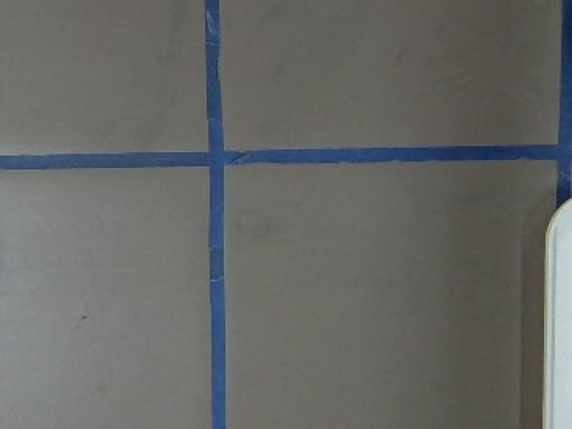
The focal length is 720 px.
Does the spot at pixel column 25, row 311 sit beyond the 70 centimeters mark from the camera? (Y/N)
N.

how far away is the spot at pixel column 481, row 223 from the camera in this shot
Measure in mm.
Close to 514 millimeters.

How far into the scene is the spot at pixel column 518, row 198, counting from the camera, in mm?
514 millimeters, roughly.

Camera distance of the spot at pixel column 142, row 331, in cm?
It's 50 centimeters away.

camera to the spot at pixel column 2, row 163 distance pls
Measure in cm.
It's 47 centimeters away.

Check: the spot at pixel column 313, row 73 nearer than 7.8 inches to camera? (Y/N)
N.

